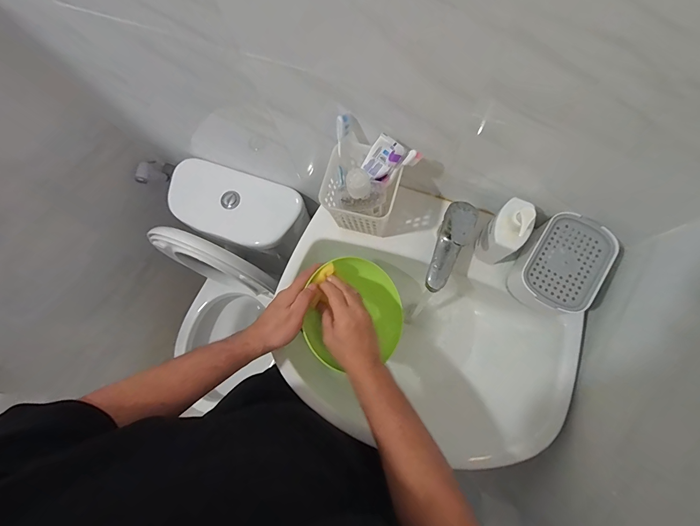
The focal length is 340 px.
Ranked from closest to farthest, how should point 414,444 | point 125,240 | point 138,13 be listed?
point 414,444 < point 138,13 < point 125,240

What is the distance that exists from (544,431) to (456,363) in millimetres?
170

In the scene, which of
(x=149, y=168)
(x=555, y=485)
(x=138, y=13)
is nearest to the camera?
(x=555, y=485)

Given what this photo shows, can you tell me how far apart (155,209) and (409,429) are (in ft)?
3.192

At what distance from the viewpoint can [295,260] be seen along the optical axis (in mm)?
602

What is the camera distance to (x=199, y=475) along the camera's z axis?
0.659m

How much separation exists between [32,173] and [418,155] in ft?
2.665

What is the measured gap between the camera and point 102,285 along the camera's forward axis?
104.4cm

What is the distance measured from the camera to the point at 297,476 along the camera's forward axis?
63.9 cm

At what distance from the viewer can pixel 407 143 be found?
0.471m

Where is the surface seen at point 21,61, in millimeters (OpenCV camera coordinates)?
(-495, -303, 516)

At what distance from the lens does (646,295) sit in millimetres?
450

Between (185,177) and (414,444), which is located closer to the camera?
(414,444)

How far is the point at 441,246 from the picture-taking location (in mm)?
537

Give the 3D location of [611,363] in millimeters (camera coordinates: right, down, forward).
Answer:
(359, 137, 470)

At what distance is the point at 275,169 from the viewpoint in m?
0.896

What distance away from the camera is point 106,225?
3.150 feet

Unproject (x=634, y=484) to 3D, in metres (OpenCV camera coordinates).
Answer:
(0.299, 0.232, 0.360)

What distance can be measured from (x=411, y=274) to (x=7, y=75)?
73.7 cm

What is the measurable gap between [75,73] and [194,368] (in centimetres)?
56.2

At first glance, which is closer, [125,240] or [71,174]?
[71,174]

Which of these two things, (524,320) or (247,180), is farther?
(247,180)

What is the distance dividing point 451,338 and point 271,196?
0.606m
